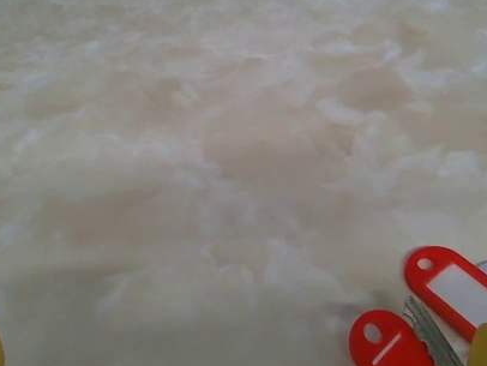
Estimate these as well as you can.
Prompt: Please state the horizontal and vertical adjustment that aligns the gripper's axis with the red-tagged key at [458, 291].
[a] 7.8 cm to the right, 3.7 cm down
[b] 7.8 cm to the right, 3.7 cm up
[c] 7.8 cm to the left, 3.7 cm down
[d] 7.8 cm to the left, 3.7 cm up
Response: [a]

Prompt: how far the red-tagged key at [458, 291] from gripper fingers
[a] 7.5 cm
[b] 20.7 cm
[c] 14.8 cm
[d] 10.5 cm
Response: [d]

